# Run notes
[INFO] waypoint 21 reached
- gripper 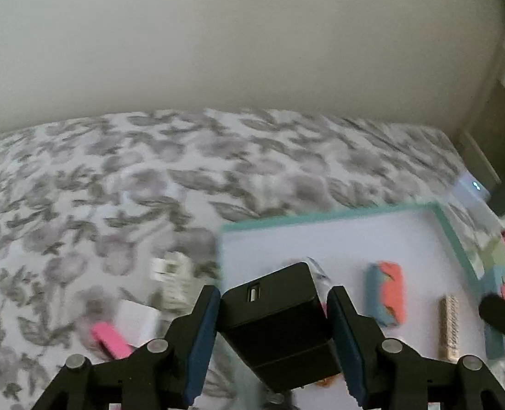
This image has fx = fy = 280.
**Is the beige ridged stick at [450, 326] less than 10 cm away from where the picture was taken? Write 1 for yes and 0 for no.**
0

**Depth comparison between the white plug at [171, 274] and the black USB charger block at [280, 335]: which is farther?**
the white plug

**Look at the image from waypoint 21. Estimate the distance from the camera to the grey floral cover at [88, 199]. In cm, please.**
35.7 cm

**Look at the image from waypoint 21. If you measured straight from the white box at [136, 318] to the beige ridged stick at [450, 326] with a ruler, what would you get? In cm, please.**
32.4 cm

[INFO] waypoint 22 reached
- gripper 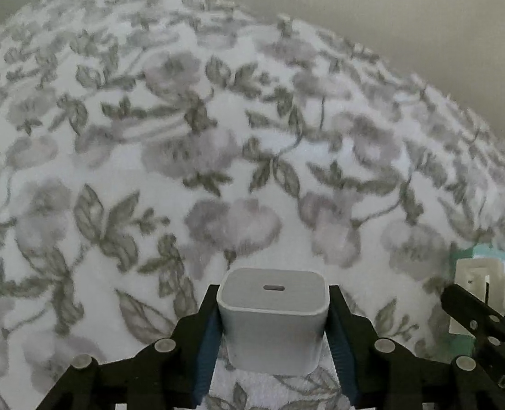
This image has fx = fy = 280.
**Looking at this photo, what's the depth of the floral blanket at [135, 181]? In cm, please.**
20.8 cm

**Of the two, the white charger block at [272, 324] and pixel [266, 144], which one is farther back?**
pixel [266, 144]

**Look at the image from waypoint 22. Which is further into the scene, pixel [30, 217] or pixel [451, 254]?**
pixel [451, 254]

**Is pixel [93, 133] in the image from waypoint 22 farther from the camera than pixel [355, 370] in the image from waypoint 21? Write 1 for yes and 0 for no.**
1

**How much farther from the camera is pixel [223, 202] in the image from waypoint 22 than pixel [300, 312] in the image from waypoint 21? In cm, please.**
11.5 cm

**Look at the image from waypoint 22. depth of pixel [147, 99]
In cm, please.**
24.7 cm

